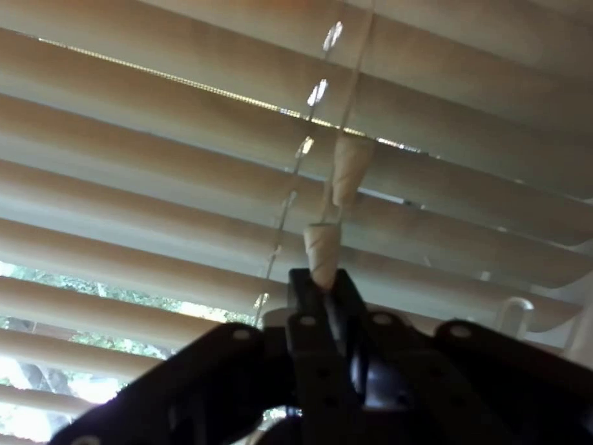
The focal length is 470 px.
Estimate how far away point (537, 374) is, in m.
0.103
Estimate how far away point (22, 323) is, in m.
0.181
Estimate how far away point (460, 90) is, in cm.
16.5
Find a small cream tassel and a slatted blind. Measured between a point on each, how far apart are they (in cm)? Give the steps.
Small cream tassel: at (322, 253), depth ≈ 15.9 cm
Slatted blind: at (77, 227), depth ≈ 17.4 cm
Offset across the image ≈ 8.7 cm
Depth offset = 17.4 - 15.9 = 1.5 cm
Distance = √(offset across the image² + depth offset²) = √(8.7² + 1.5²) = 8.8 cm
